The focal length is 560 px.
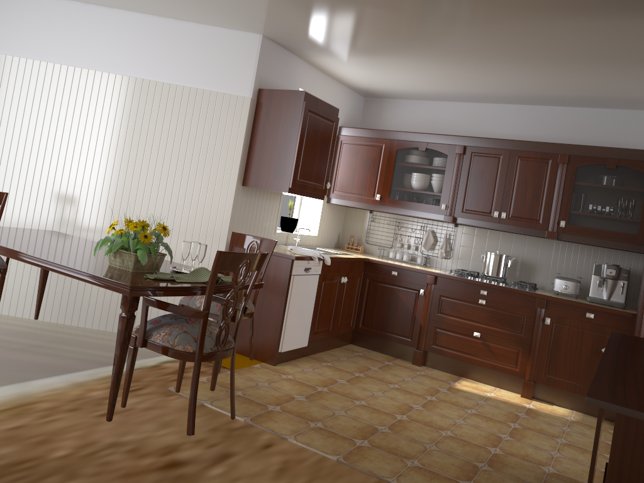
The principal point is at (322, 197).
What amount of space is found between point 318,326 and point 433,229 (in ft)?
5.31

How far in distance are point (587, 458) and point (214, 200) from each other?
300 cm

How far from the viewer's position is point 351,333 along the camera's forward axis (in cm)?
511

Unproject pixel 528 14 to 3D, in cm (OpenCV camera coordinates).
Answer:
(116, -102, 313)

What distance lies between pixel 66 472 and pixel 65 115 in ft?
9.38

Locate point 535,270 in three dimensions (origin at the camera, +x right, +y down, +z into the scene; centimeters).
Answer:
(189, 65, 493)

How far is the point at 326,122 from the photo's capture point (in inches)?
175

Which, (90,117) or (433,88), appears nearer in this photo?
(90,117)

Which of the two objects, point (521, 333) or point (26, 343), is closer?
point (26, 343)

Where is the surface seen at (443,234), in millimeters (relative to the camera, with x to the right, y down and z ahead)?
(1172, 361, 5382)

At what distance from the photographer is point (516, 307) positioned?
174 inches

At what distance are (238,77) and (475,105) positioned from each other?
2370 millimetres

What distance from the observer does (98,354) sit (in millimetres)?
3652

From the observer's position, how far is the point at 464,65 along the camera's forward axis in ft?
14.0

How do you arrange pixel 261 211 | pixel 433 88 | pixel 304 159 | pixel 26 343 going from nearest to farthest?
pixel 26 343
pixel 304 159
pixel 261 211
pixel 433 88

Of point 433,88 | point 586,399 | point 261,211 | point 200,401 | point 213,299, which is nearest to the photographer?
point 586,399

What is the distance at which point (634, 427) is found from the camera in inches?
85.8

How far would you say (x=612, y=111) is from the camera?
477 centimetres

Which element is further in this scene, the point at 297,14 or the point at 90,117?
the point at 90,117

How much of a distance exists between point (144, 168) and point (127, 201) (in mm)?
286

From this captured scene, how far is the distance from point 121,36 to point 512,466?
12.9 ft

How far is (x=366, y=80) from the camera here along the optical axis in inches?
205

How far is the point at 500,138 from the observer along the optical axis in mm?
5211
